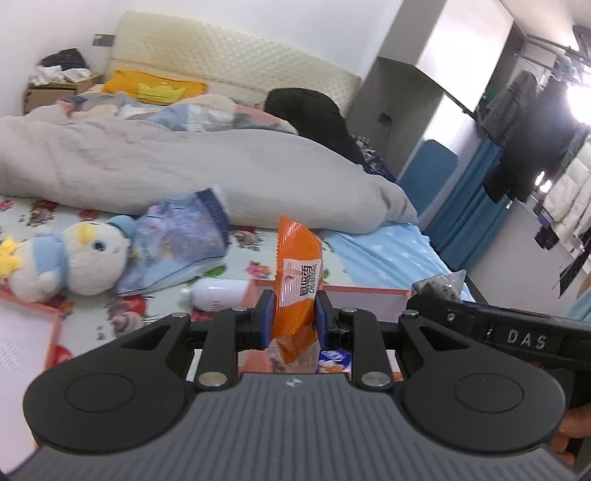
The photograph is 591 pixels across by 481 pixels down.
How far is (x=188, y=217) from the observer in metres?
0.486

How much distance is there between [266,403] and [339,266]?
0.666 meters

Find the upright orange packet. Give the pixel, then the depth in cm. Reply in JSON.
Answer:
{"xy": [297, 287], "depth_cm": 13.8}

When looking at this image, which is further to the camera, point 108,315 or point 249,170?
point 249,170

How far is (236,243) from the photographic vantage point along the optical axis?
2.080 feet

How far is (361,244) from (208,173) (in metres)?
0.491

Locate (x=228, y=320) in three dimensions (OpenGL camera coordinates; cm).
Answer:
(-2.3, -3.1, -9.2)

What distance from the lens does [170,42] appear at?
1.343 m

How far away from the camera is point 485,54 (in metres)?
1.396

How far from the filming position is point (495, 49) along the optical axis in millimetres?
1366

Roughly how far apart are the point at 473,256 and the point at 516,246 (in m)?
0.431

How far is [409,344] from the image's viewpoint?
0.080 metres

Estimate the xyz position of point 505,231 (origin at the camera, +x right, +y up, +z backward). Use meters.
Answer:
(1.820, 0.001, -1.882)

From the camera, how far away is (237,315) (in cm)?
9.8

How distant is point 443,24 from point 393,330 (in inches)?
79.90

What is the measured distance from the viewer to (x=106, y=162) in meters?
0.540

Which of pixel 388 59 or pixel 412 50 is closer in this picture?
pixel 412 50

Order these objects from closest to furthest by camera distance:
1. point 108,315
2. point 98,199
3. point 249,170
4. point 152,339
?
point 152,339 < point 108,315 < point 98,199 < point 249,170
